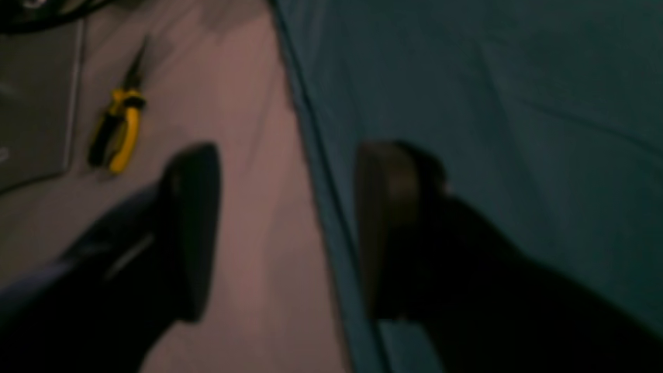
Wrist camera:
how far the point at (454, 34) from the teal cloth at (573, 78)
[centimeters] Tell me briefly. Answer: It's about 10.0 cm.
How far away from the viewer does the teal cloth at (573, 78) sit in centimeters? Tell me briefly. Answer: Close to 33.6 cm.
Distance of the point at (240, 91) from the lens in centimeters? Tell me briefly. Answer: It's 43.9 cm away.
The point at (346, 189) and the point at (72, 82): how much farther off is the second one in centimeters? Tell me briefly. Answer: 14.1 cm.
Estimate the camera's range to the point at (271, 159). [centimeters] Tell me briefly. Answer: Maybe 40.8 cm.
